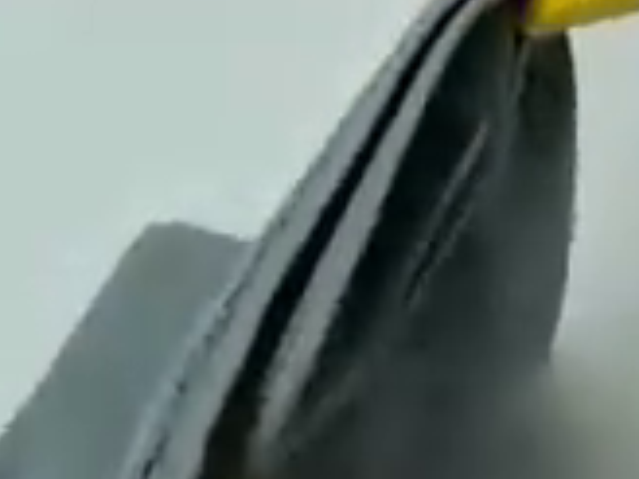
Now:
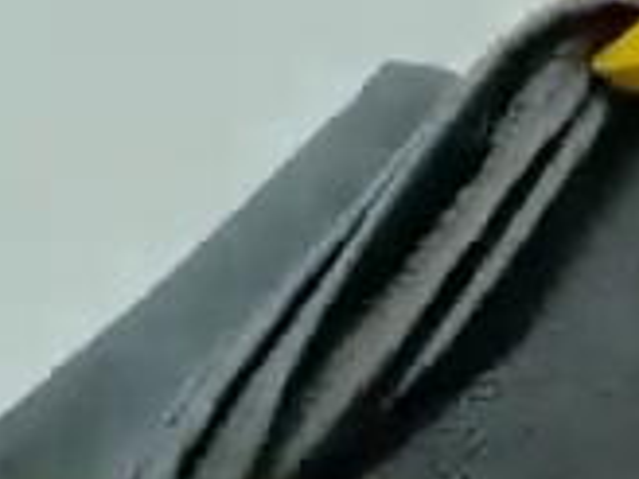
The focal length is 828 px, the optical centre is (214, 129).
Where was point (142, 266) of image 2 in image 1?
[19, 384]
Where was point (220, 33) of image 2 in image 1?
[38, 223]
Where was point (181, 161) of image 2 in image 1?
[29, 314]
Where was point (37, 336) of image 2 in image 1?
out of view
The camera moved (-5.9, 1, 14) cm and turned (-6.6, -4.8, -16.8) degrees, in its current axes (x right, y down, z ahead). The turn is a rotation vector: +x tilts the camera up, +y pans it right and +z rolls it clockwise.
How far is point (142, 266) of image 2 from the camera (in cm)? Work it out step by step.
In image 1: (19, 384)
Lens distortion: too large to triangulate
Estimated depth ~ 21.3 cm
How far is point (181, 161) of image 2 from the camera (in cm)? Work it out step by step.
In image 1: (29, 314)
Lens distortion: too large to triangulate
Estimated depth ~ 23.7 cm
